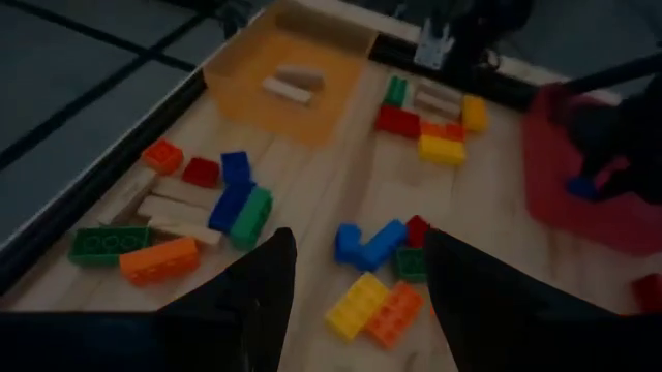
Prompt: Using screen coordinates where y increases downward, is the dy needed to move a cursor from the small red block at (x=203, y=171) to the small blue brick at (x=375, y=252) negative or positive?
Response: positive

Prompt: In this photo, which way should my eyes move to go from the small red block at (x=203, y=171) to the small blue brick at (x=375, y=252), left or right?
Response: right

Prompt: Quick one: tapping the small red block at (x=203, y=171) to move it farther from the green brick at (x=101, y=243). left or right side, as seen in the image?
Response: left

